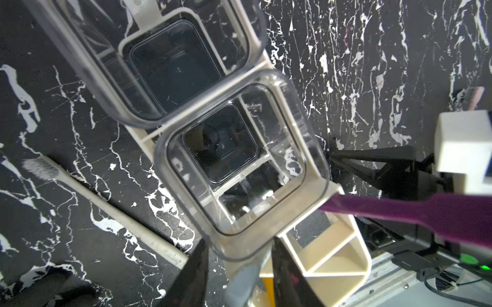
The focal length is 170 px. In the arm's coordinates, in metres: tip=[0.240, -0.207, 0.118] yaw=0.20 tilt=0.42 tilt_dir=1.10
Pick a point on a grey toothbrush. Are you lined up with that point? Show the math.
Grey toothbrush: pixel (41, 165)
Going straight down, the gripper lands at: (217, 185)
Error right in the picture ~ -0.147 m
Error up in the picture ~ 0.032 m
Picture right, in the arm's axes = (cos(yaw), sin(yaw)) = (cos(0.20), sin(0.20)) = (0.980, 0.199)
Picture up, in the arm's axes = (-sin(yaw), cos(yaw)) = (-0.199, 0.980)
Move = error right * picture right + error up * picture up = -0.147 * (0.980, 0.199) + 0.032 * (-0.199, 0.980) = (-0.150, 0.002) m
New position = tip + move = (0.240, -0.207) + (-0.150, 0.002) = (0.090, -0.205) m
Length of the move = sqrt((-0.150)**2 + 0.002**2) = 0.150 m
Lined up (within 0.02 m)? 0.150 >= 0.02, so no
